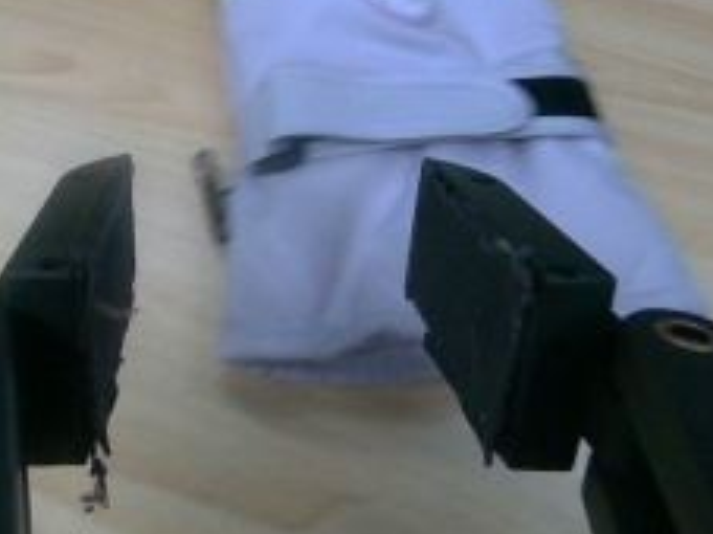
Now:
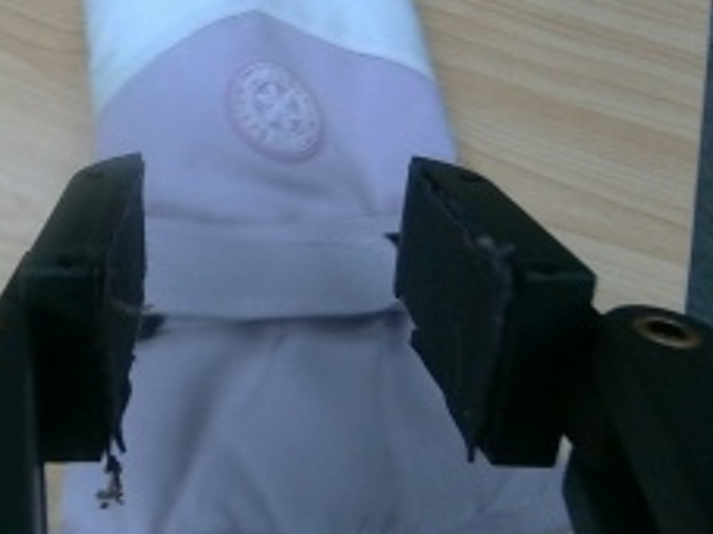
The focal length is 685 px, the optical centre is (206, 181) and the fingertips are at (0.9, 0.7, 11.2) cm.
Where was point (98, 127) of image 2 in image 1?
[232, 10]
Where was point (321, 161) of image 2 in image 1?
[438, 26]
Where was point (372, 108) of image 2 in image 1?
out of view
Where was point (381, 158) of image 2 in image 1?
[490, 26]
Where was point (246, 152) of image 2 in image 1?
[372, 14]
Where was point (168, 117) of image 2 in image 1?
out of view
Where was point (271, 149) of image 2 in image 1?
[394, 12]
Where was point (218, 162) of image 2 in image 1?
[347, 23]
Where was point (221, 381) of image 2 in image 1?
[362, 206]
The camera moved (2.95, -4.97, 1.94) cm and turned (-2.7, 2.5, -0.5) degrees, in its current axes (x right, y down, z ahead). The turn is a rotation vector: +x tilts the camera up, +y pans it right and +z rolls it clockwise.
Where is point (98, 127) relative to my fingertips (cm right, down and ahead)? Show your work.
In image 1: (232, 10)
Lens distortion: small
With the camera's turn undone = (232, 10) rotated by (2.7, -2.5, 0.5) degrees = (204, -24)
Parallax in y = -24 - 127 = -151 px
Pixels from centre = -24 - 181 = -205 px
Depth = (focal length * move down - pixels from centre * move ahead) / parallax = (685 * (-4.97) - (-205) * 1.94) / (-151) = (-3404.45 - (-397.7)) / (-151) = -3006.75 / (-151) = 19.9 cm
Right of the camera = (x - centre x) * depth / focal length = (98 - 206) * 19.9 / 685 = -3.1 cm
Down from the camera = (y - centre y) * depth / focal length = (127 - 181) * 19.9 / 685 = -1.6 cm
From the fingertips = (right, down, depth) - fingertips = (-3.1, -1.6, 19.9) - (0.9, 0.7, 11.2) = (-4.0, -2.3, 8.7) cm
Between the fingers? no
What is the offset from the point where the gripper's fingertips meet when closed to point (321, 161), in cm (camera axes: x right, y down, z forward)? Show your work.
In image 1: (438, 26)
Lens distortion: small
With the camera's turn undone = (438, 26) rotated by (2.7, -2.5, 0.5) degrees = (409, -4)
Parallax in y = -4 - 161 = -165 px
Pixels from centre = -4 - 181 = -185 px
Depth = (focal length * move down - pixels from centre * move ahead) / parallax = (685 * (-4.97) - (-185) * 1.94) / (-165) = (-3404.45 - (-358.9)) / (-165) = -3045.55 / (-165) = 18.5 cm
Right of the camera = (x - centre x) * depth / focal length = (321 - 206) * 18.5 / 685 = 3.1 cm
Down from the camera = (y - centre y) * depth / focal length = (161 - 181) * 18.5 / 685 = -0.5 cm
From the fingertips = (right, down, depth) - fingertips = (3.1, -0.5, 18.5) - (0.9, 0.7, 11.2) = (2.2, -1.2, 7.3) cm
Between the fingers? no
